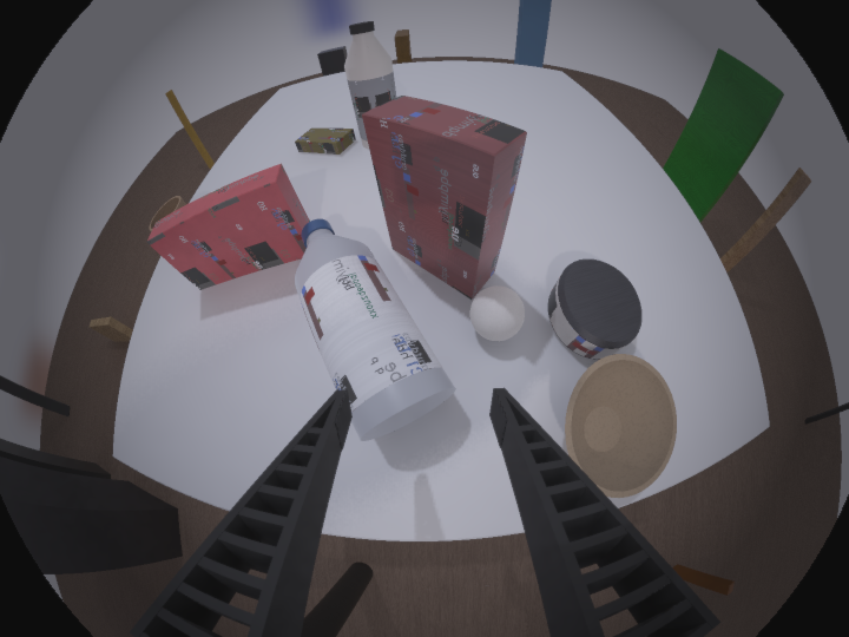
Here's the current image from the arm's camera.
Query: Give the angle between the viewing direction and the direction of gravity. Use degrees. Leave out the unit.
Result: 25
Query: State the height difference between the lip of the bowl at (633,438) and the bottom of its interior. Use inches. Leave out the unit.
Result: 1.4
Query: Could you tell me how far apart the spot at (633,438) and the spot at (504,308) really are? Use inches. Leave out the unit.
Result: 6.0
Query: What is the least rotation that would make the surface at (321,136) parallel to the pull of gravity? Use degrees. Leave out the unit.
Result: 89
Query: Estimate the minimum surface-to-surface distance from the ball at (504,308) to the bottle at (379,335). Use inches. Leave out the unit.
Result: 1.6
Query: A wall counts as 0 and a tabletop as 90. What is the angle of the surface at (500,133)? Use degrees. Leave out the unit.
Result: 90
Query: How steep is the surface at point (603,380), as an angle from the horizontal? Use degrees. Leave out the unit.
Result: 52
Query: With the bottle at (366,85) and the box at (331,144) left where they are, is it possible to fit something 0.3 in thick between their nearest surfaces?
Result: yes
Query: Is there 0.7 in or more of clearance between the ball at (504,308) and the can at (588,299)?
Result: yes
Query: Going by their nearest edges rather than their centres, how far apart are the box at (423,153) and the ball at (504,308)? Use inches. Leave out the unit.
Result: 0.3
